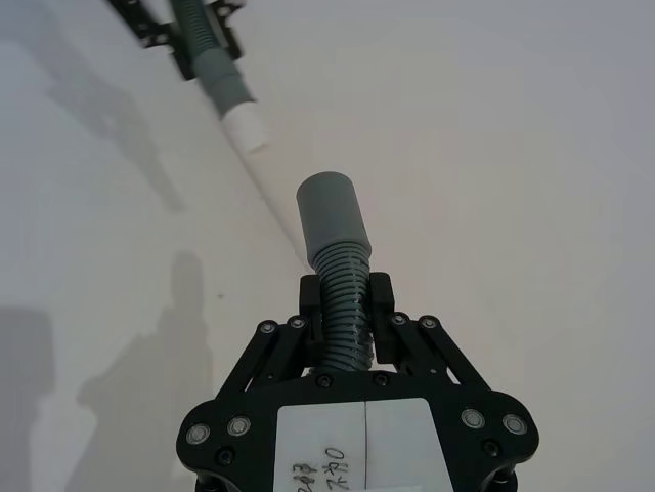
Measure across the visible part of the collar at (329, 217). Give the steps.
Actual size ≈ 2.6 cm
Edge pixels: (302, 225), (359, 209)
Apparent size = √((359 - 302)² + (225 - 209)²) = 59 px
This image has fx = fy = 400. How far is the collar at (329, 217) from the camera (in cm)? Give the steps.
Depth = focal length · actual size / apparent size = 400 · 2.6 / 59 = 17.6 cm
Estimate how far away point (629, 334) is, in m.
0.405
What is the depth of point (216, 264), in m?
0.360
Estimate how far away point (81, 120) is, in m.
0.354
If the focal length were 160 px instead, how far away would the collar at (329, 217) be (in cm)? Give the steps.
Depth = focal length · actual size / apparent size = 160 · 2.6 / 59 = 7.1 cm
